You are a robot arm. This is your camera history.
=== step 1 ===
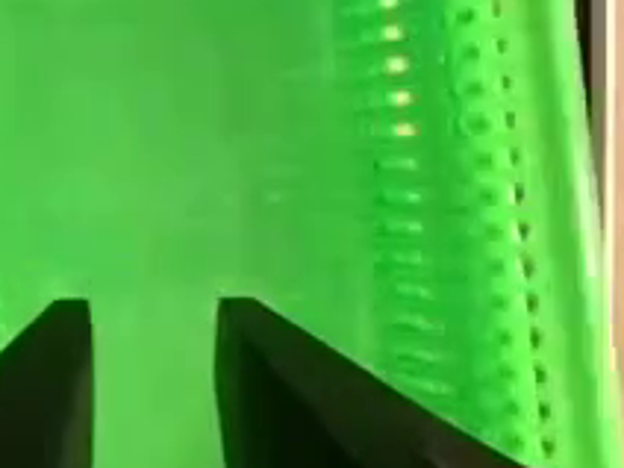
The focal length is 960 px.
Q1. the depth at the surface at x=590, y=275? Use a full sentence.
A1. The image puts the surface at x=590, y=275 at a depth of 21cm.

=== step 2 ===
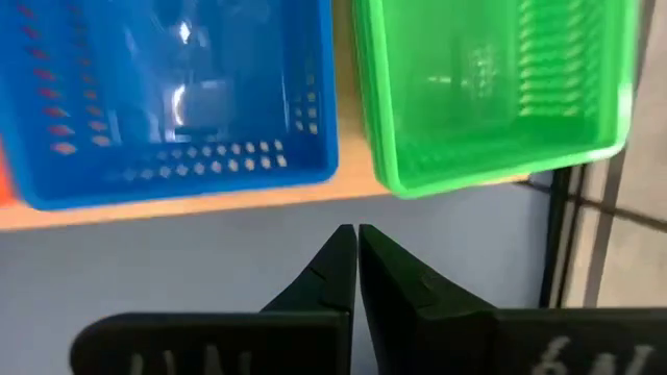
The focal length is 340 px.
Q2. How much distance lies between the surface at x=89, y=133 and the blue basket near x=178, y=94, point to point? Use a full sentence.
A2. The straight-line distance between the surface at x=89, y=133 and the blue basket near x=178, y=94 is 5cm.

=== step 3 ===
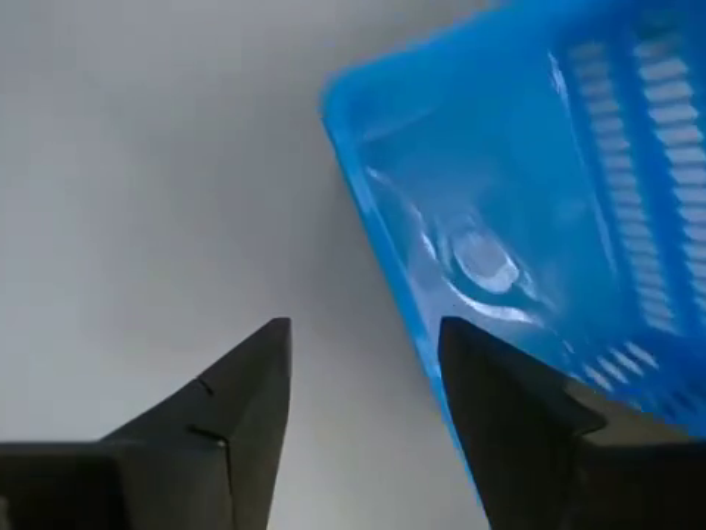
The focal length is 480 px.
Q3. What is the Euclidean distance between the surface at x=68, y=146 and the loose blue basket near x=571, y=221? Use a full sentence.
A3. The loose blue basket near x=571, y=221 lies at a distance from the surface at x=68, y=146 of about 19cm.

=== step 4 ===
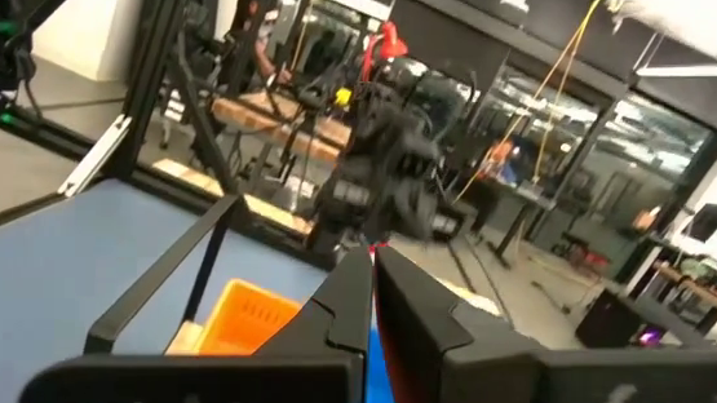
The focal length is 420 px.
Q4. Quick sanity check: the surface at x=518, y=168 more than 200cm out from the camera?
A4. yes

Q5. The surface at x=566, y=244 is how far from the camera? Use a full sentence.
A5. From the lens, the surface at x=566, y=244 is about 455cm away.

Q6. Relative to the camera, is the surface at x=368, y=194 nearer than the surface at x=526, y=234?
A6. yes

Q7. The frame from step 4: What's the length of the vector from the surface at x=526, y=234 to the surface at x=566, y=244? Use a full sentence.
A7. distance from the surface at x=526, y=234 to the surface at x=566, y=244 is roughly 44cm

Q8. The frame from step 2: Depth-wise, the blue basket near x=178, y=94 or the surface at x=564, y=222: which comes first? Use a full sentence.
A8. Looking at the blue basket near x=178, y=94 and the surface at x=564, y=222, what sits nearer the lens is the blue basket near x=178, y=94.

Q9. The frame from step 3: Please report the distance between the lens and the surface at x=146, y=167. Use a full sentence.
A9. The camera's distance to the surface at x=146, y=167 comes out to 16cm.

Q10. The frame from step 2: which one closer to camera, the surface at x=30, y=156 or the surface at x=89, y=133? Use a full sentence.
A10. In the comparison between the surface at x=30, y=156 and the surface at x=89, y=133, the closer to the camera is the surface at x=30, y=156.

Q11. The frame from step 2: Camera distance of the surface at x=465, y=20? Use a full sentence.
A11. The scene depth at the surface at x=465, y=20 is 20cm.

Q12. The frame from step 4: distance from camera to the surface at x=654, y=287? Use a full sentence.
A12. The surface at x=654, y=287 lies at roughly 405cm from the camera.

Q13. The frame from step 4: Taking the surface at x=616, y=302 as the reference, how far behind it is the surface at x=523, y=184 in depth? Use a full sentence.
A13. Relative to the camera, the surface at x=523, y=184 is deeper than the surface at x=616, y=302 by 70cm.

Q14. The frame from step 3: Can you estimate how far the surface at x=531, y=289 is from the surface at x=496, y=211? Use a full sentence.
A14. Measured in 3D, the distance from the surface at x=496, y=211 to the surface at x=531, y=289 is 4cm.

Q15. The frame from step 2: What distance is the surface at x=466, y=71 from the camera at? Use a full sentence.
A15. Looking through the camera, the surface at x=466, y=71 is about 21cm away.

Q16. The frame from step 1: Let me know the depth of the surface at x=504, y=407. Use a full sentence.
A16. The camera is separated from the surface at x=504, y=407 by 22cm.

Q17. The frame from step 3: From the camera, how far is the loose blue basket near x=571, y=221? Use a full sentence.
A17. The loose blue basket near x=571, y=221 has a depth from the camera of 20cm.

